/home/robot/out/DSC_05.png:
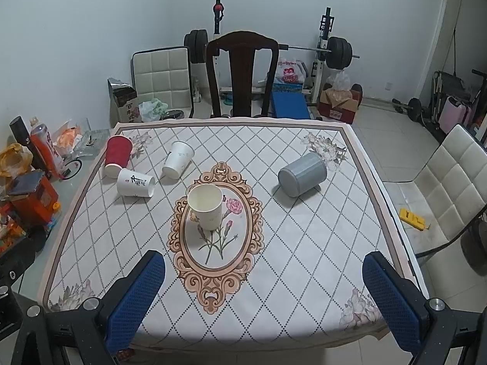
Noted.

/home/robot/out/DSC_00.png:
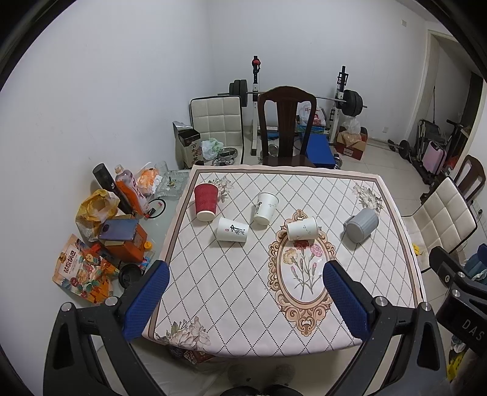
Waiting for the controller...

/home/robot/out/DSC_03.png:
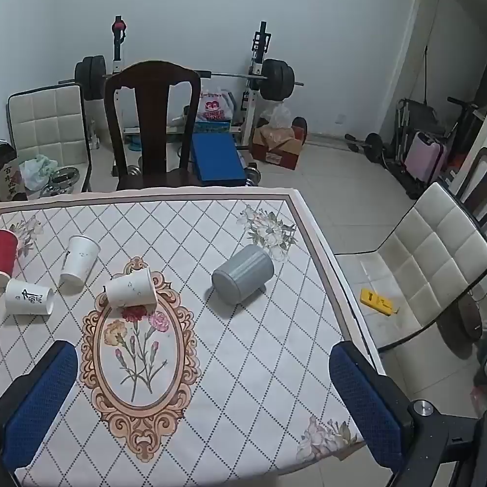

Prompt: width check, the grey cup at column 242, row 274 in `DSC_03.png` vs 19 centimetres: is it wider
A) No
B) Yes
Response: A

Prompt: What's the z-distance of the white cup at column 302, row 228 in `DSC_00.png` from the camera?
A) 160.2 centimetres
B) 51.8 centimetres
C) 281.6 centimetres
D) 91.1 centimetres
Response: B

